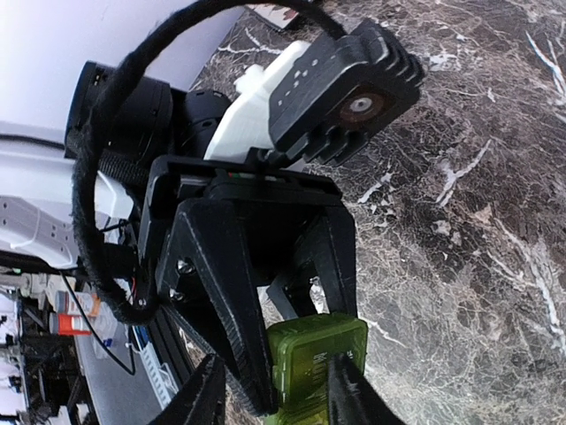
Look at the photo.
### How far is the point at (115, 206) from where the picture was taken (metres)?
I'd estimate 0.220 metres.

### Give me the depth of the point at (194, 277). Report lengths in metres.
It's about 0.120 metres away.

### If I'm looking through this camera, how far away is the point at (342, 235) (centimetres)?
Roughly 13.7 centimetres.

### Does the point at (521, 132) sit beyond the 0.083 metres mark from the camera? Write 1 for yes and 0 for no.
1

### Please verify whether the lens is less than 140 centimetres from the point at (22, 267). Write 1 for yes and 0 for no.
1

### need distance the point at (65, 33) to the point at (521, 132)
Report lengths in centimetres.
I get 63.9 centimetres.

